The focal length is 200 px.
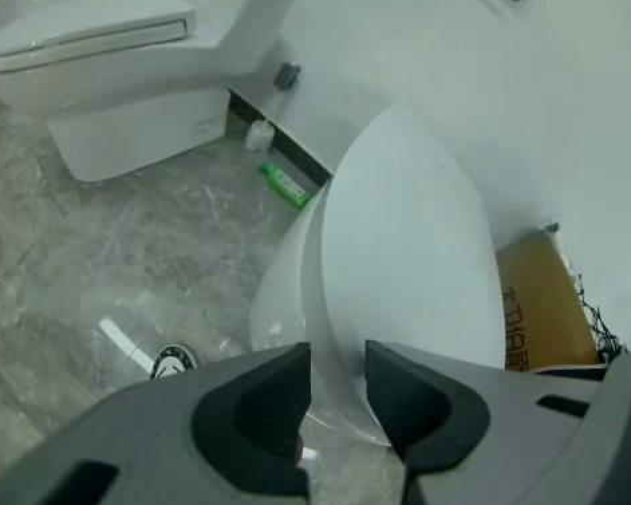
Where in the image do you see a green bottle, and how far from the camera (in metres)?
(286, 182), 0.761 metres

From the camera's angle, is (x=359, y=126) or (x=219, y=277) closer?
(x=219, y=277)

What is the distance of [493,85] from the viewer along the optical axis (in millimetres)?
362

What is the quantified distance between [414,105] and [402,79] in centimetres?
9.3

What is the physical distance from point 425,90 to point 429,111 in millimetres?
72

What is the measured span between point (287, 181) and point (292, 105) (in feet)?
1.04

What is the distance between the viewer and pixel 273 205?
28.69 inches

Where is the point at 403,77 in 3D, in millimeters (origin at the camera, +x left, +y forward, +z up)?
(-270, 480, 561)

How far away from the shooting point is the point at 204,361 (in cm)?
43.4

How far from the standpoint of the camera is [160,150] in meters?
0.54

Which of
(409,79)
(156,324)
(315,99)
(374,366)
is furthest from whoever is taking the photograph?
(315,99)

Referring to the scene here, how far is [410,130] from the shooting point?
373 millimetres

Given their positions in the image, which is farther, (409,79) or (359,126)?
(359,126)

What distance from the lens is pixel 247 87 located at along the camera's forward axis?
2.358 feet

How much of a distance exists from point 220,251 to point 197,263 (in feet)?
0.24

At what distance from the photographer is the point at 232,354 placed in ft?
1.55

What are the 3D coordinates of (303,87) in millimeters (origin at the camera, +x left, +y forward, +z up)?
(58, 637, 621)

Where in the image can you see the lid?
[407,249]

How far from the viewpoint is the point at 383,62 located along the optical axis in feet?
1.56
